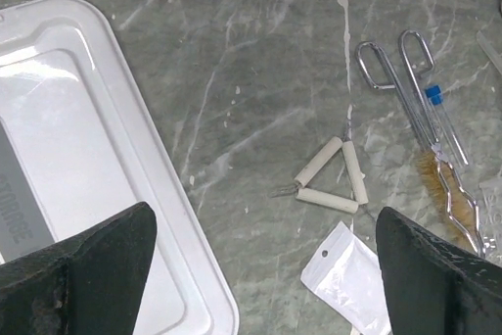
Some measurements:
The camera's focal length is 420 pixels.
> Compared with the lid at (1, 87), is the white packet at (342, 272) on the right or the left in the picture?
right
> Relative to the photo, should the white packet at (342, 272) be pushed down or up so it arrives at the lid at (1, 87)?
up
